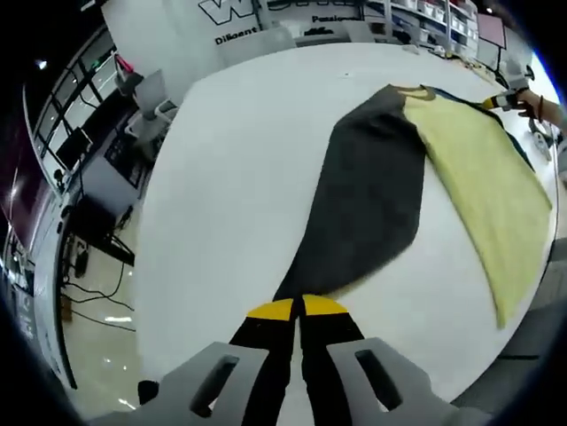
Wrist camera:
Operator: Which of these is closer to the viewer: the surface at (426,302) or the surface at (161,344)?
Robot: the surface at (426,302)
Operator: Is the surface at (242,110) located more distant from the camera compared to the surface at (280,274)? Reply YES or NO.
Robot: YES
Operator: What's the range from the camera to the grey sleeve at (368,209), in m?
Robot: 0.157 m
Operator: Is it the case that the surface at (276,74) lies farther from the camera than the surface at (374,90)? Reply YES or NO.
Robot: YES
